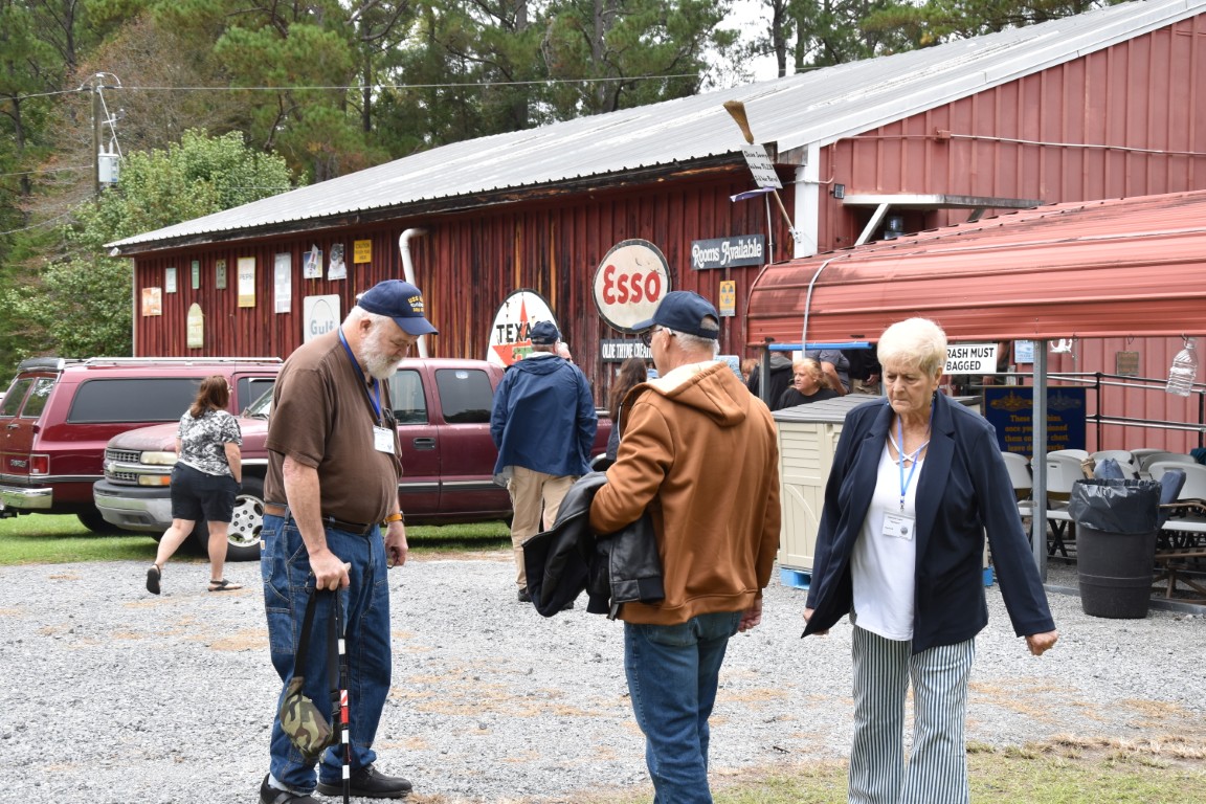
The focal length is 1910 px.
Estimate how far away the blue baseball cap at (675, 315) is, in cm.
597.0
